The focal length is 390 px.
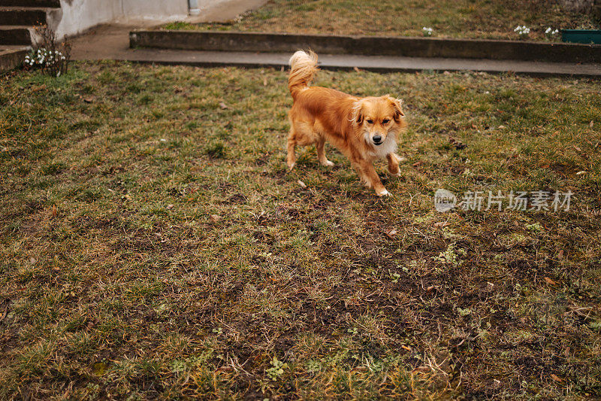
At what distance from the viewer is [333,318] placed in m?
2.81

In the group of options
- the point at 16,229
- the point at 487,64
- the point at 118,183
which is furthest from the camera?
the point at 487,64

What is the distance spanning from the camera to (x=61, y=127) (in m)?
5.43

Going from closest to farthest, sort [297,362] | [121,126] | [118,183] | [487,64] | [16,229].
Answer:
1. [297,362]
2. [16,229]
3. [118,183]
4. [121,126]
5. [487,64]

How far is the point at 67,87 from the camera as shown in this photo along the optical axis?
21.1 feet

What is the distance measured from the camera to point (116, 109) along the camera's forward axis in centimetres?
602

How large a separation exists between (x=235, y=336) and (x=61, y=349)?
3.74 feet

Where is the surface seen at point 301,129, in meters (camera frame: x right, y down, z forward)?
(0.01, -0.80, 4.42)

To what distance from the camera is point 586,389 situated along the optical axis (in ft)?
7.28

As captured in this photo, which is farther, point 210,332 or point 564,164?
point 564,164

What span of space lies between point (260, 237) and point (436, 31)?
24.9 feet

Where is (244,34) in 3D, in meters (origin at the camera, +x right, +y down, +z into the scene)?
(-1.20, -3.54, 8.32)

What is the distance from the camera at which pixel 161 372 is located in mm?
2443

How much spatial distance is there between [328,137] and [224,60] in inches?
179

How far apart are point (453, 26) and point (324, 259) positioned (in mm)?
8125

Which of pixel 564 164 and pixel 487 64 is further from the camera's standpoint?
pixel 487 64

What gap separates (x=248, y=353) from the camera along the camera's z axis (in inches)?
101

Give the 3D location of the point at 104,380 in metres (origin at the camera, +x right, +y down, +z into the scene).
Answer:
(-1.21, 1.11, 2.40)

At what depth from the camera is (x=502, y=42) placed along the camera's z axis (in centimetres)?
745

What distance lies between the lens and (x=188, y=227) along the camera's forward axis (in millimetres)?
3723

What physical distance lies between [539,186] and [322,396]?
3.06 metres

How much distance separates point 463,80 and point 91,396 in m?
6.71

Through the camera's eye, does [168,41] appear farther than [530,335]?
Yes
